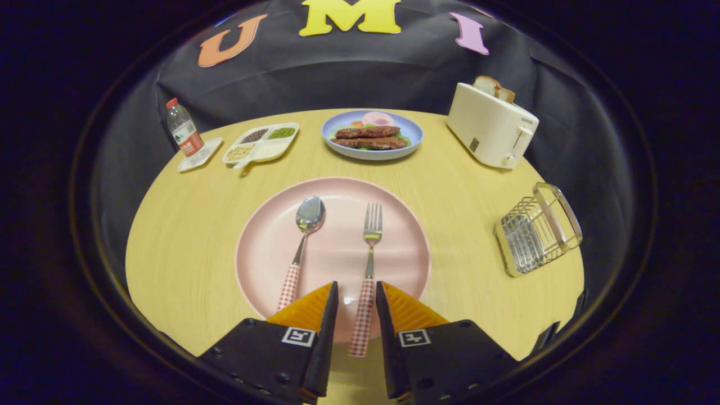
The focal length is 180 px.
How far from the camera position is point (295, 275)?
15.5 cm

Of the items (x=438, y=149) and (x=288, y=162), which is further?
(x=438, y=149)

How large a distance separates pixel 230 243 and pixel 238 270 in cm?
7.2

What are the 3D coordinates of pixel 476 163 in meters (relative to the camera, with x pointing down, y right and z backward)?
(-0.109, 0.248, -0.337)

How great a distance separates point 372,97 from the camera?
53.2cm

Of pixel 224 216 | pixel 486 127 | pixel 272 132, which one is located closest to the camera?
pixel 224 216

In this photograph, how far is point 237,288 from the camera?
148 millimetres

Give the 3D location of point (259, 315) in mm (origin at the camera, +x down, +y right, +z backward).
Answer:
(109, -93, -108)

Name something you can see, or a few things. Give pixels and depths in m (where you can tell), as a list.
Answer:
- pink plate (332,225): 0.213 m
- wire cutlery holder (537,228)
- table (185,236)

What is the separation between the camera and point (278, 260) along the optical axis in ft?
0.572

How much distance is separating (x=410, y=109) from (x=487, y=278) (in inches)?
26.24

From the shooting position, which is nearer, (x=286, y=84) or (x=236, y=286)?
(x=236, y=286)

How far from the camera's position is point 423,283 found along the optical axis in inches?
6.06

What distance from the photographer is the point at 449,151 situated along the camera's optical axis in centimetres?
35.6

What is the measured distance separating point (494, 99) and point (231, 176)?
0.525 metres

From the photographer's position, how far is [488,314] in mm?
139

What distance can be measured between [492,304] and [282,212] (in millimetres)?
301

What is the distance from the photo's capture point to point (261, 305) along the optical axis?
0.419ft
